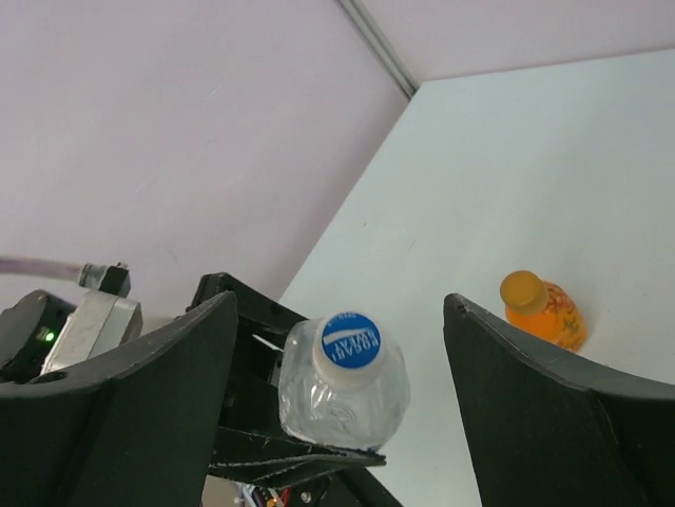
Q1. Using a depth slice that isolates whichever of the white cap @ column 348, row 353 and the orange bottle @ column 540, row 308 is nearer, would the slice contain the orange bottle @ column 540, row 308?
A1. no

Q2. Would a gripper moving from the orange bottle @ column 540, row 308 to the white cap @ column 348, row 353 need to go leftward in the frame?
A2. yes

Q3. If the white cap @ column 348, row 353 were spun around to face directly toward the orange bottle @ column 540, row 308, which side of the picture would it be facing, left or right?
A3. right

